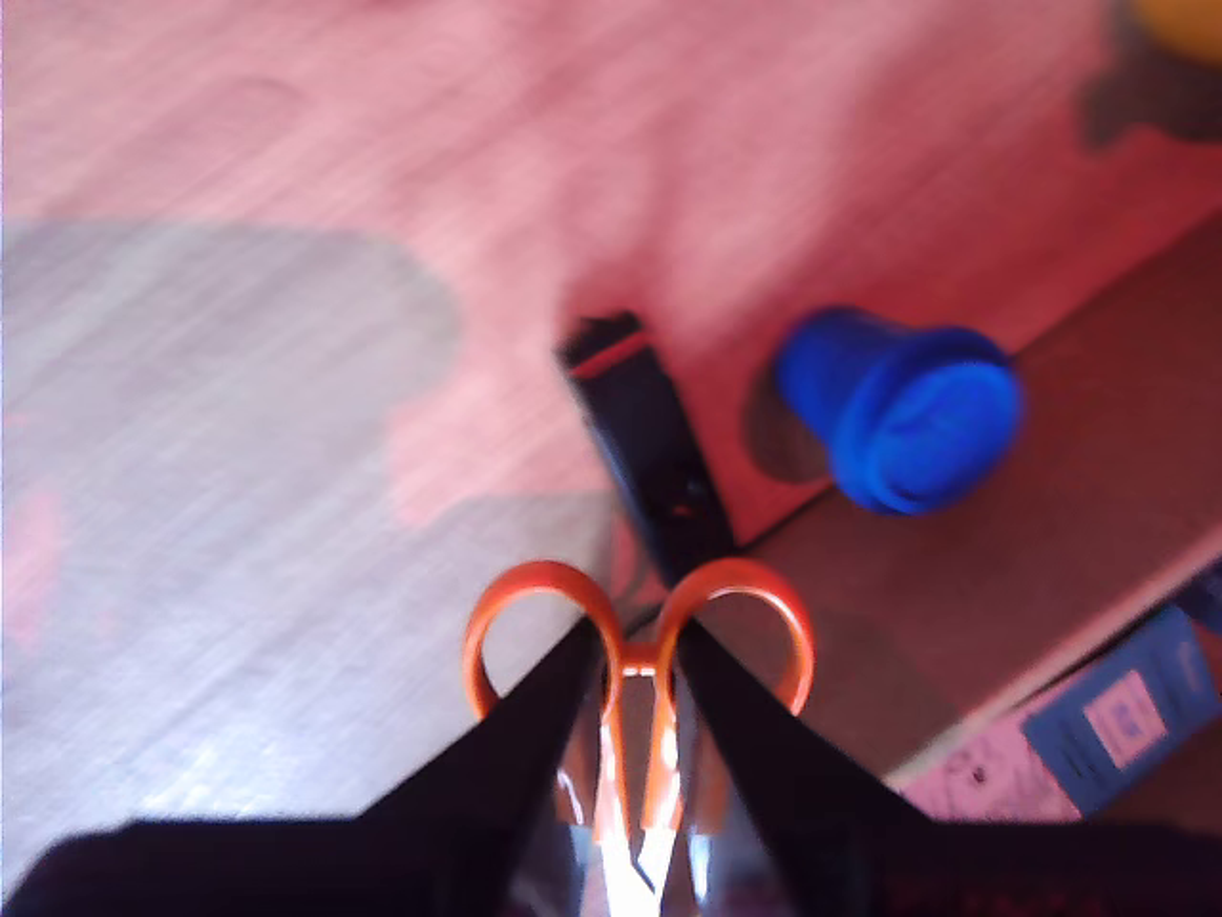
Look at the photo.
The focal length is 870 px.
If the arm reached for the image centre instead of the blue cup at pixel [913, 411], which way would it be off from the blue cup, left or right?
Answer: left
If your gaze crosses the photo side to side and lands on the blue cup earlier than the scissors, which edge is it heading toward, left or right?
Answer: left
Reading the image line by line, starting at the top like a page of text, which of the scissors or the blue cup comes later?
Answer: the scissors
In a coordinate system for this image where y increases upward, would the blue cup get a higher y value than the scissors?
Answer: yes
